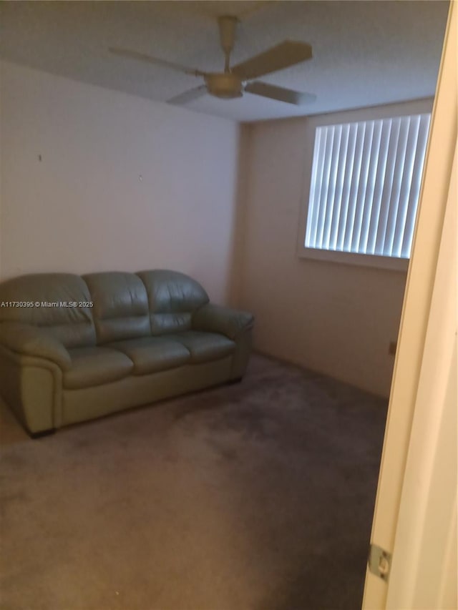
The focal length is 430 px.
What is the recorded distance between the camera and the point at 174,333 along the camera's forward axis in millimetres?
4047

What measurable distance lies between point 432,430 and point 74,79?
3.91 m

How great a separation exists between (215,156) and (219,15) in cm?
247

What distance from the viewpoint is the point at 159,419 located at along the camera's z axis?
3258mm

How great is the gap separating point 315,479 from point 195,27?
2.73 meters

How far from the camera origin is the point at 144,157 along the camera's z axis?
4113 millimetres

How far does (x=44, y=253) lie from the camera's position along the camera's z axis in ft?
12.0

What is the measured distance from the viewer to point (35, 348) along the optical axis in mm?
2801

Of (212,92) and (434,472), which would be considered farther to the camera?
(212,92)

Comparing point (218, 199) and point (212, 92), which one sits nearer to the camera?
point (212, 92)

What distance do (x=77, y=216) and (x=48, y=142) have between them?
632 millimetres

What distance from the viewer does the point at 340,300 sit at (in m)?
4.25

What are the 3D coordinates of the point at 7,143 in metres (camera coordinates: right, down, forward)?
(-1.73, -1.26, 3.32)

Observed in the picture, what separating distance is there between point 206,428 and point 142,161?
101 inches

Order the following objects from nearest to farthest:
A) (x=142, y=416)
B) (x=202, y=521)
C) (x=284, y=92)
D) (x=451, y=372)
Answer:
(x=451, y=372) → (x=202, y=521) → (x=284, y=92) → (x=142, y=416)

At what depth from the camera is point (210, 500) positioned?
7.75ft

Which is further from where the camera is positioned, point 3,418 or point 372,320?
point 372,320

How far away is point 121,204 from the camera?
13.3 feet

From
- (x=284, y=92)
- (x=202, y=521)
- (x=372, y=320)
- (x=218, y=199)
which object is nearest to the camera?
(x=202, y=521)

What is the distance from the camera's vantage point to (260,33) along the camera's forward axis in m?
2.41

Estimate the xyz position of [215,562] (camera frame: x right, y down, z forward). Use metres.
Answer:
(-0.06, 1.18, 1.94)

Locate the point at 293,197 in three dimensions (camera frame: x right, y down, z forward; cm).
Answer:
(69, -115, 457)

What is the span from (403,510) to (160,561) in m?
1.66
